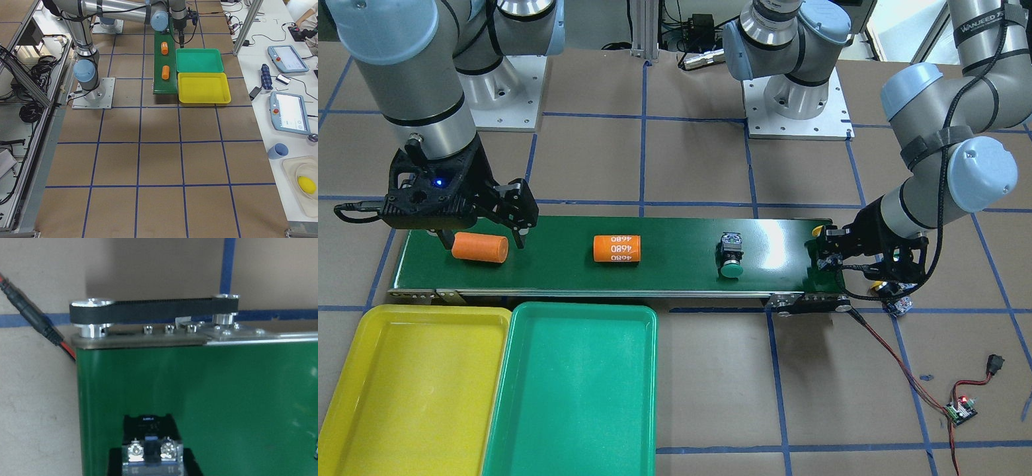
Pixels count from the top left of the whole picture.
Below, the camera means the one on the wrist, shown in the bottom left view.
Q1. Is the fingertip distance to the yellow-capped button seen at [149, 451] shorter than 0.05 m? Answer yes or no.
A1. Yes.

